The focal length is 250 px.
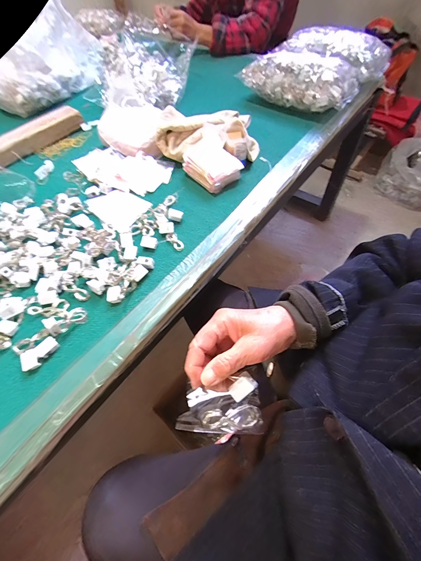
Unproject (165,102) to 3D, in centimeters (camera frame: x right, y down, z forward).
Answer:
(-13.9, -54.8, 77.3)

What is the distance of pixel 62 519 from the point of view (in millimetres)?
711

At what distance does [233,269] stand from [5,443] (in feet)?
2.898

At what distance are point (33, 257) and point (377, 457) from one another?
0.553m

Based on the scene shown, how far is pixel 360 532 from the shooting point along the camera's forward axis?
165 mm

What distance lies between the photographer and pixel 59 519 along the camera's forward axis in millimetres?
712

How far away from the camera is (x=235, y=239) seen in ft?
1.606

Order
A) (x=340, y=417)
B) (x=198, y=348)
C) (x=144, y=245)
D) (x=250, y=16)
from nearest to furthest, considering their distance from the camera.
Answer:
(x=340, y=417)
(x=198, y=348)
(x=144, y=245)
(x=250, y=16)

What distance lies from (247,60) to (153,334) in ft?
3.456

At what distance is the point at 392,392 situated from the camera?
6.95 inches

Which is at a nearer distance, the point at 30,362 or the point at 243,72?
the point at 30,362

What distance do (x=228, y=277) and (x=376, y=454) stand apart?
91.3 centimetres

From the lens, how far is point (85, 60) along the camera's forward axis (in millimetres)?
927

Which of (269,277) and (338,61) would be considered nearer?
(338,61)

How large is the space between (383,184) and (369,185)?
6.3cm

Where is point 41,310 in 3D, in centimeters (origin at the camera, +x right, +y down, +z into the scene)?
(-28.4, 5.0, 42.0)

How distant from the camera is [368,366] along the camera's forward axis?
0.666ft

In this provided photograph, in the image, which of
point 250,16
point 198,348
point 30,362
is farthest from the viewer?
point 250,16

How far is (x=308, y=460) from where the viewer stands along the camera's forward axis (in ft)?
0.716

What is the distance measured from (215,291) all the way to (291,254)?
71.1cm

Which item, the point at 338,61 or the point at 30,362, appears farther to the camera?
the point at 338,61

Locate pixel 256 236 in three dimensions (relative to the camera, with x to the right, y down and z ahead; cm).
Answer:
(23.2, -21.9, 126.2)

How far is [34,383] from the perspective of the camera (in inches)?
14.47
